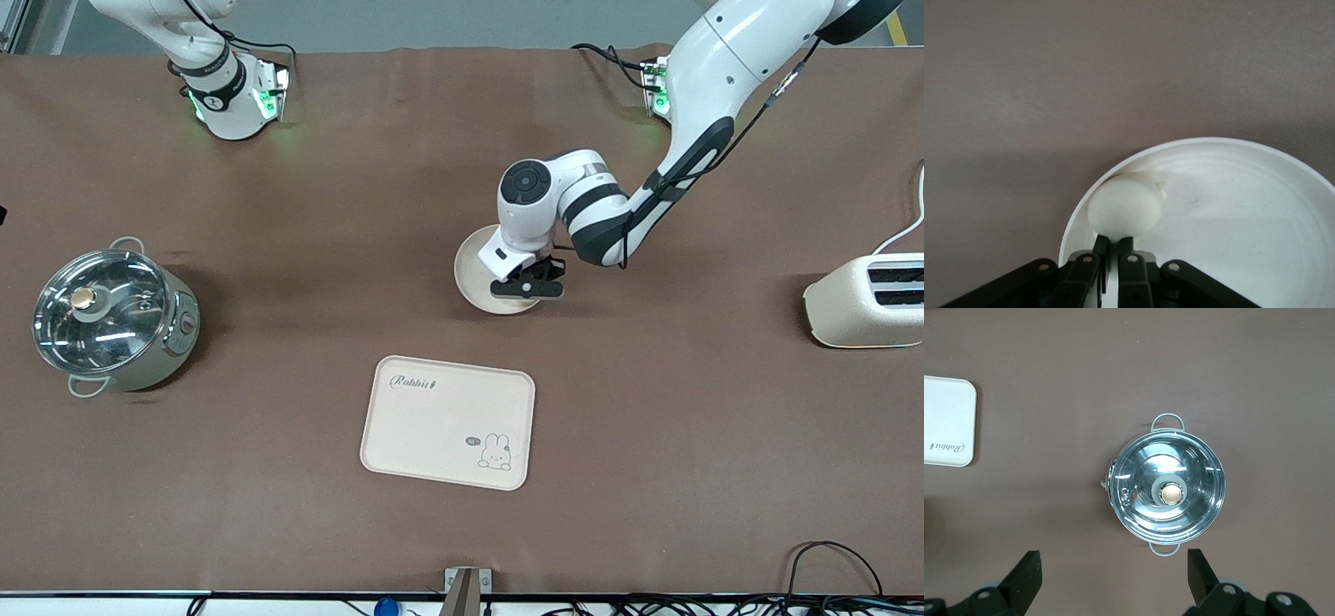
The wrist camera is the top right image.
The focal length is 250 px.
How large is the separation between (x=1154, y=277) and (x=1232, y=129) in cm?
10.8

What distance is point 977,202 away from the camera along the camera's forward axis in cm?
19.7

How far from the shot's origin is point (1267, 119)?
0.163 meters

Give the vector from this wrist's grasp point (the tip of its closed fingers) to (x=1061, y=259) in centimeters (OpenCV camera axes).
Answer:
(-3.6, 0.6, 0.1)

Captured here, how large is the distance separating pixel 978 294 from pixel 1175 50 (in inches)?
6.49

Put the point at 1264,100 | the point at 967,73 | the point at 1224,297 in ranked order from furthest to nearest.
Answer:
1. the point at 967,73
2. the point at 1264,100
3. the point at 1224,297

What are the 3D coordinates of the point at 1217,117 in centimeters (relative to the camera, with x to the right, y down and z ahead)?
(5.7, -2.7, 16.6)

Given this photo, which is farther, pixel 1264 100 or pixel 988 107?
pixel 988 107

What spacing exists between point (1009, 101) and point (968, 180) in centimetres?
7.3

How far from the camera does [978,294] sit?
0.093 m

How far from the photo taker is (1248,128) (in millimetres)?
165

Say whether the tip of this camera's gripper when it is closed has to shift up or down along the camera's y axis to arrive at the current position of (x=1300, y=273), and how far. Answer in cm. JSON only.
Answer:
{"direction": "down", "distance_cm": 1.9}

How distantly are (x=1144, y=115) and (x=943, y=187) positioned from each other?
171 millimetres

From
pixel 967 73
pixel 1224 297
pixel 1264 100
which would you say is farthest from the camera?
pixel 967 73

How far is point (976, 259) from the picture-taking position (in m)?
0.205

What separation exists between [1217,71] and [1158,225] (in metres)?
0.112

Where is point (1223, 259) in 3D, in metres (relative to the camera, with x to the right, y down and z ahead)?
(0.067, 0.074, 0.178)

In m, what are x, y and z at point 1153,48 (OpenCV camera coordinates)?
(0.015, -0.072, 0.164)

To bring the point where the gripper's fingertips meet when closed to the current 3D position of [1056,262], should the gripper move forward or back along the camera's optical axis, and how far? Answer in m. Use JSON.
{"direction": "forward", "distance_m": 0.033}

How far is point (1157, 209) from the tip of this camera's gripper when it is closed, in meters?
0.043

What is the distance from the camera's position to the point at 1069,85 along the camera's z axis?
0.571 ft

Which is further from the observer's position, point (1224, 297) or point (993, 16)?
point (993, 16)

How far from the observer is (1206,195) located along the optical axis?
0.171 meters

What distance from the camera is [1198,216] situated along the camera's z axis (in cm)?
17.4

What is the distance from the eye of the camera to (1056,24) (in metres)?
0.169

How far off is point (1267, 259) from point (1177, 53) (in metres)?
0.155

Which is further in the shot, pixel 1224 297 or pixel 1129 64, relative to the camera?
pixel 1129 64
